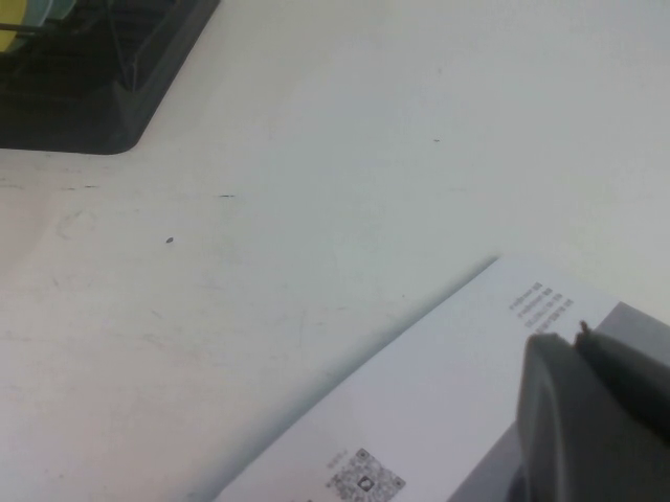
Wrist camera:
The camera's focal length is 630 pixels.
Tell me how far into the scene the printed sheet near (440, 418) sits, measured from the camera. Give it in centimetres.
approximately 24.9 centimetres
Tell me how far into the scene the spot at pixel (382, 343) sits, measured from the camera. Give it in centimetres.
approximately 28.6 centimetres
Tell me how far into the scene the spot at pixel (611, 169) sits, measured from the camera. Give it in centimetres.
approximately 39.6 centimetres
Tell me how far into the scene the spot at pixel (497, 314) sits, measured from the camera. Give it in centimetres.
approximately 29.3 centimetres
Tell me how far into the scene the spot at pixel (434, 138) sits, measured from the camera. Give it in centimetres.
approximately 42.4 centimetres
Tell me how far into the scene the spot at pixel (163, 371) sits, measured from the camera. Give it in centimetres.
approximately 27.4 centimetres
